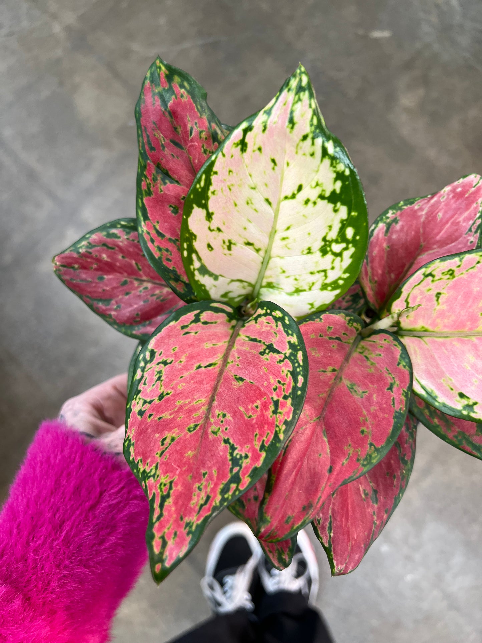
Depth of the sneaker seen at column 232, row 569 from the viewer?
Approx. 82 cm.
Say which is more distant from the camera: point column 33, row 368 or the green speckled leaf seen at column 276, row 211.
Point column 33, row 368.
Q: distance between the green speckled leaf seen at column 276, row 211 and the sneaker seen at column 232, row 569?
Approx. 65 cm.
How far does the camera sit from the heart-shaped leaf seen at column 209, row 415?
Approx. 32 cm.
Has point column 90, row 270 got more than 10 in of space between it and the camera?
Yep.
